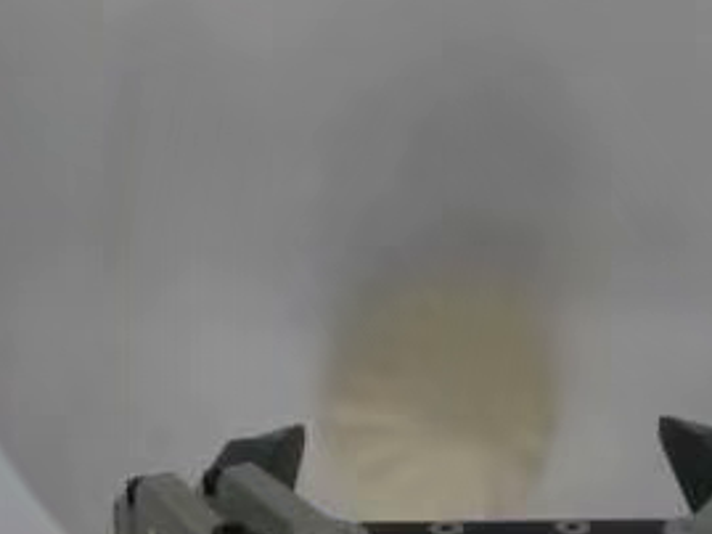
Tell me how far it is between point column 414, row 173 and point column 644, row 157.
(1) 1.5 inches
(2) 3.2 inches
(2)

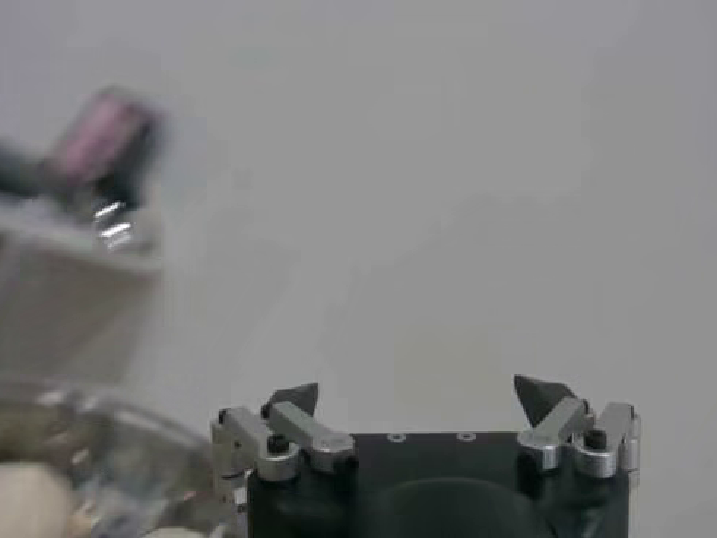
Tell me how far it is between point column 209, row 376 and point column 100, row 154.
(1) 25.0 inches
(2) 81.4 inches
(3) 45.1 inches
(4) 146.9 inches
(1)

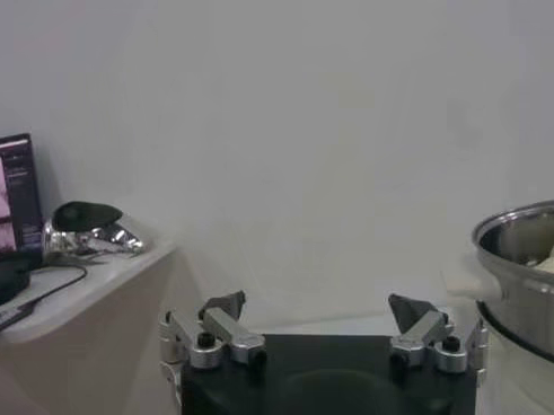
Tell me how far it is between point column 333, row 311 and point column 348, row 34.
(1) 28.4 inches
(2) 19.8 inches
(2)

